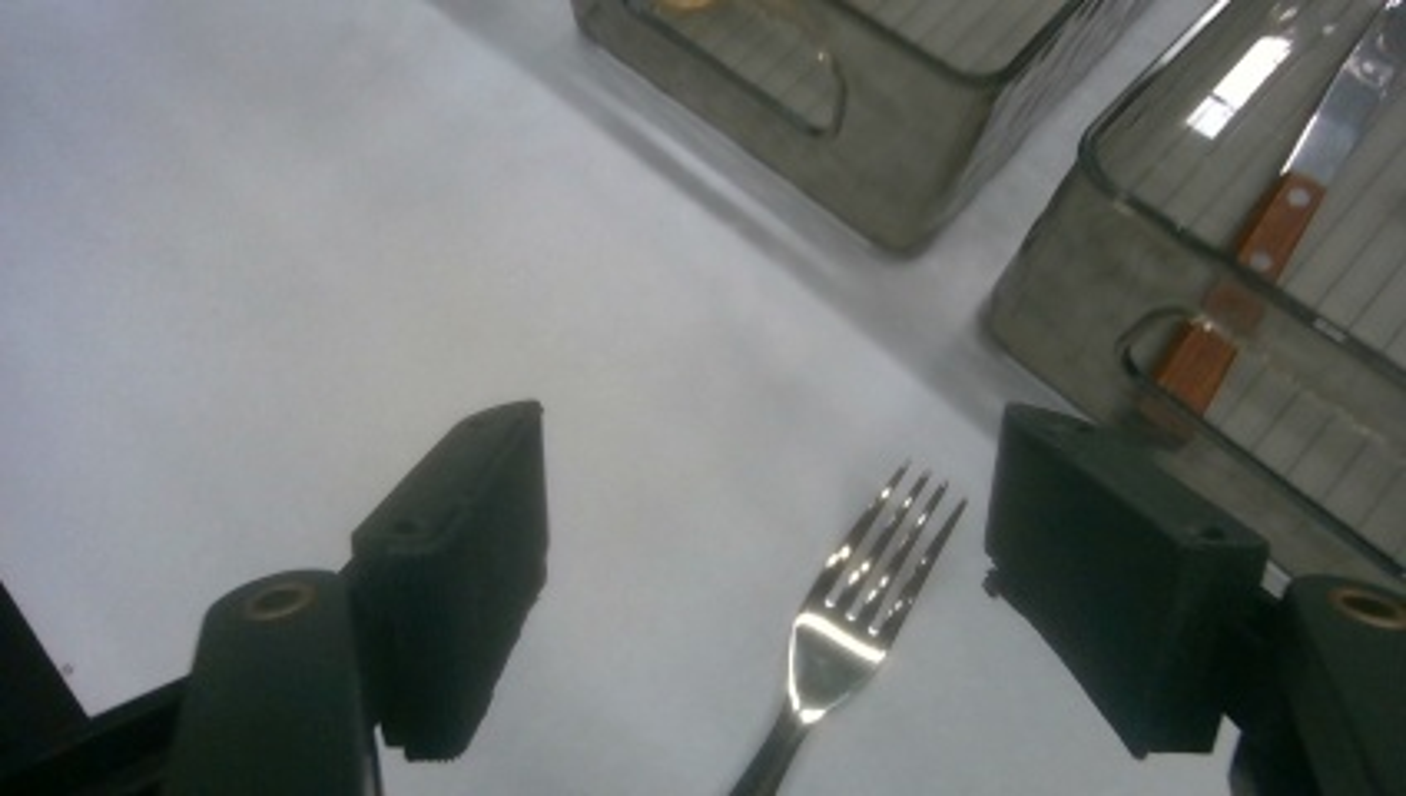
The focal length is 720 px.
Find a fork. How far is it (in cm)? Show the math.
Pixel: (857, 605)
Edge pixels: (796, 615), (881, 660)
Size in pixels = √((881 − 796)² + (660 − 615)²) = 96 px
Real size ≈ 2.4 cm
Distance from the camera = focal length × real size / size in pixels = 720 × 2.4 / 96 = 18.0 cm
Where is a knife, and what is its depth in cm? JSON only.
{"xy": [1198, 356], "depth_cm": 19.3}
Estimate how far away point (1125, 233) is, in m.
0.144
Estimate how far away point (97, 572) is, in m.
0.200
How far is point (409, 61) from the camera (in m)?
0.255
